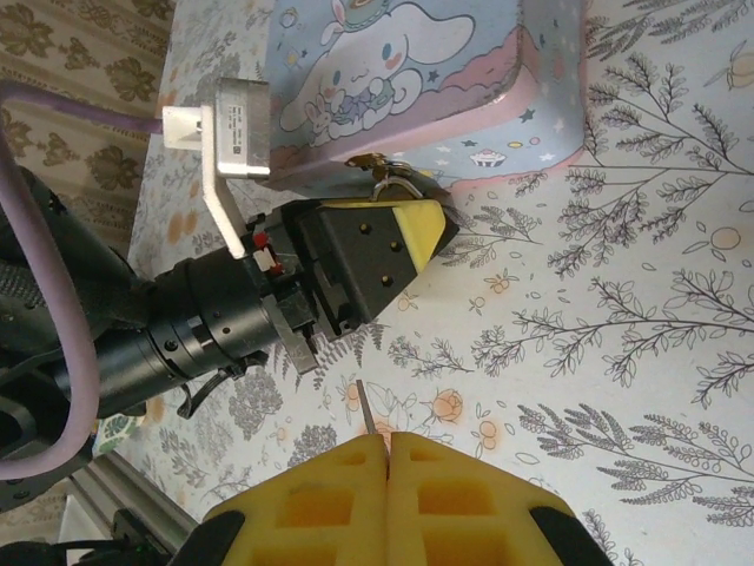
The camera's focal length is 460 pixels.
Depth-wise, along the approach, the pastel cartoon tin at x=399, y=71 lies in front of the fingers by 0.152 m.
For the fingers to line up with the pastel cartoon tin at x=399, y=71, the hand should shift 0.009 m to the right.
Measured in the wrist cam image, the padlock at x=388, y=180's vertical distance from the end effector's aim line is 0.019 m up.
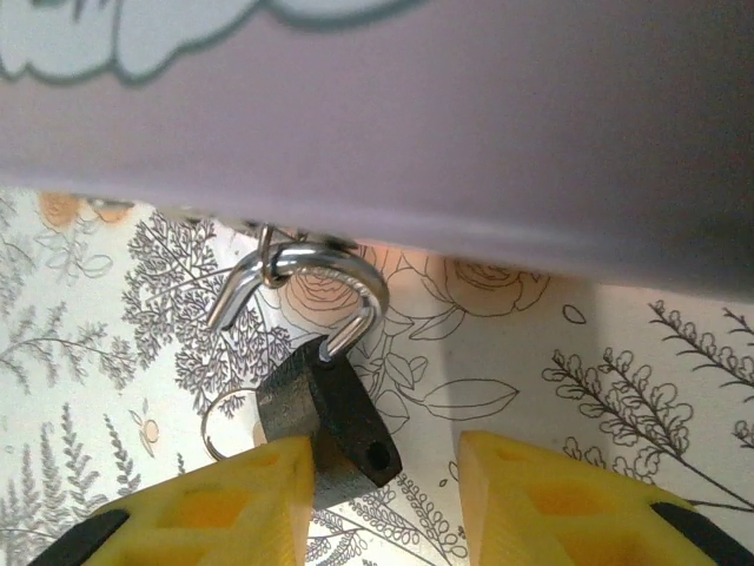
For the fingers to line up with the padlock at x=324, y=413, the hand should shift 0.013 m to the left.
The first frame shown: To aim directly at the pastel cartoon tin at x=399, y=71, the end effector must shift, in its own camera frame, up.
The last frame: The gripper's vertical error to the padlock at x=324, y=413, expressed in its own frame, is 0.005 m up.
